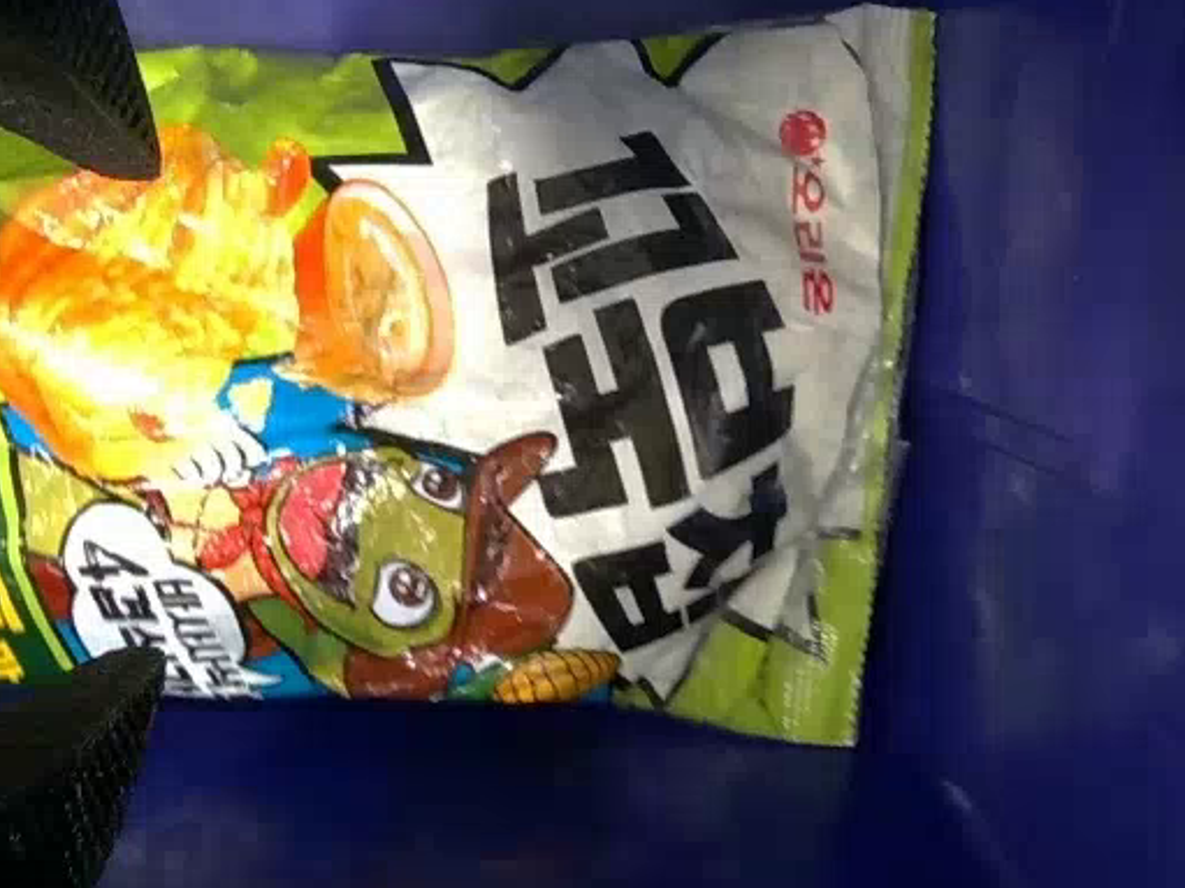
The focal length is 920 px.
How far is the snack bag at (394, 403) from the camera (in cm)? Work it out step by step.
Physical size ≈ 13.7 cm
Endpoints: (382, 696), (409, 62)
Apparent size = √((409 - 382)² + (696 - 62)²) = 635 px
Depth = focal length · physical size / apparent size = 920 · 13.7 / 635 = 19.8 cm
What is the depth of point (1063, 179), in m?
0.16
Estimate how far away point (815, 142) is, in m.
0.20
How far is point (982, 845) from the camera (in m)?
0.18
